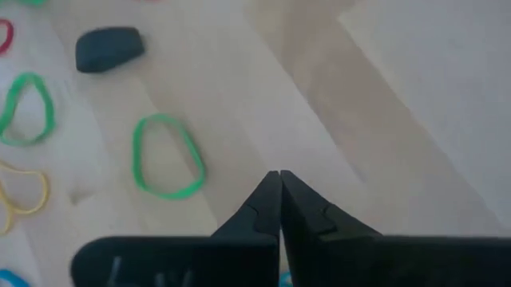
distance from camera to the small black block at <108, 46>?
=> 18.8 cm.
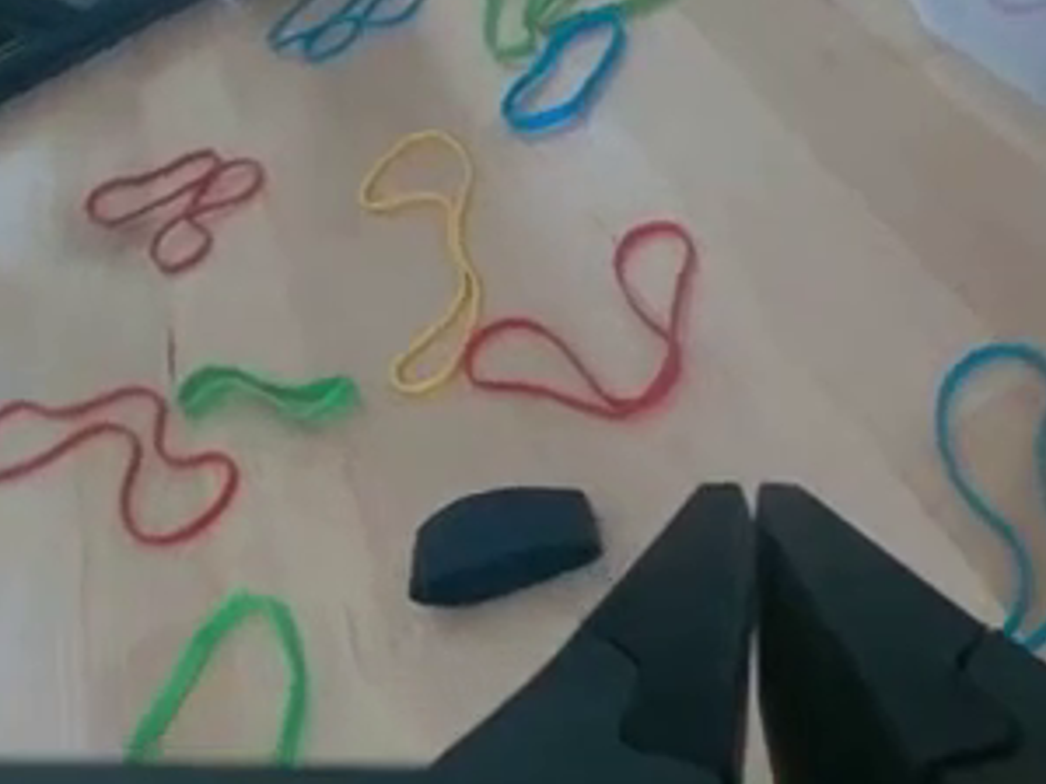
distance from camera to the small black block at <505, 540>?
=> 30.4 cm.
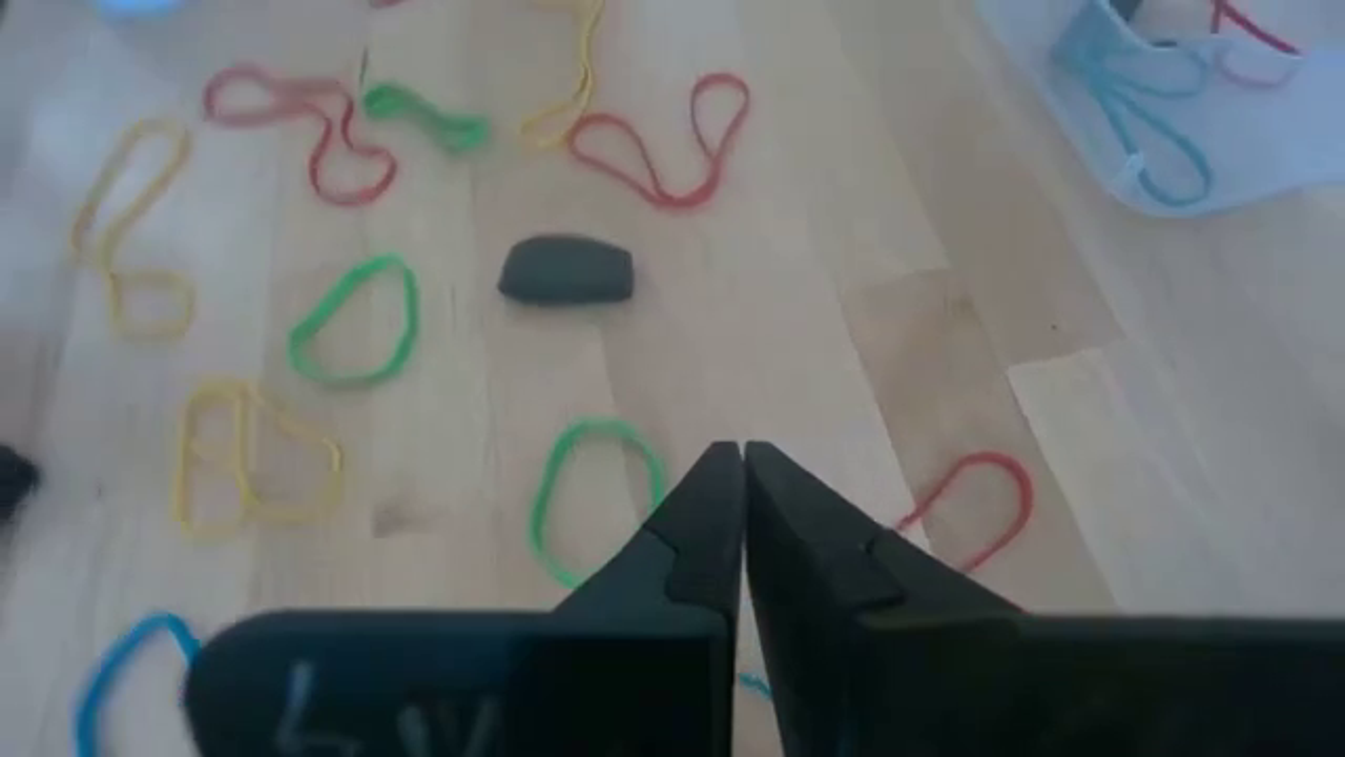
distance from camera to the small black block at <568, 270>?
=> 26.6 cm.
